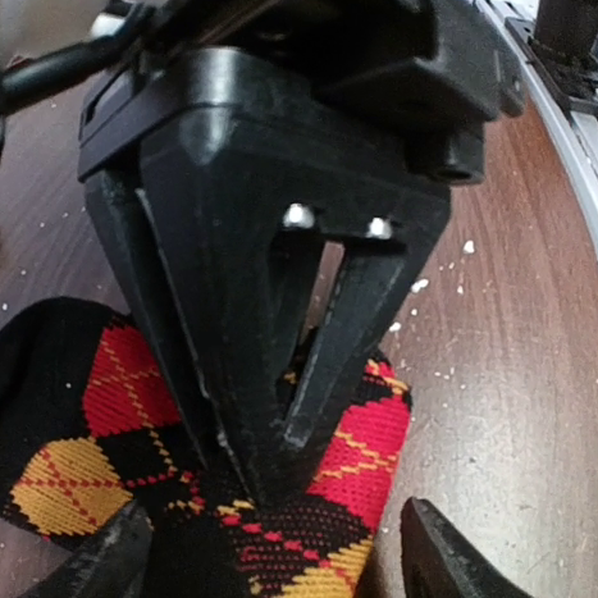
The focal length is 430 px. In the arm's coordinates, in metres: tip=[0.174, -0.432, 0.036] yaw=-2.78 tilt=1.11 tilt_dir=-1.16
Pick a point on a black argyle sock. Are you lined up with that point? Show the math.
Black argyle sock: at (71, 420)
Spot straight below the gripper: (276, 522)
Offset right in the image ≈ -0.067 m
Offset up in the image ≈ 0.030 m
Image right, in the arm's axes = (cos(yaw), sin(yaw)) = (cos(-2.78), sin(-2.78)) = (-0.935, -0.354)
Image up, in the arm's axes = (-sin(yaw), cos(yaw)) = (0.354, -0.935)
Move = offset right * image right + offset up * image up = -0.067 * (-0.935, -0.354) + 0.030 * (0.354, -0.935) = (0.073, -0.004) m
Goal = tip + move = (0.174, -0.432) + (0.073, -0.004) = (0.247, -0.436) m
Distance to move = sqrt(0.073^2 + (-0.004)^2) = 0.073 m
Lined up (within 0.02 m)? 0.073 >= 0.02, so no
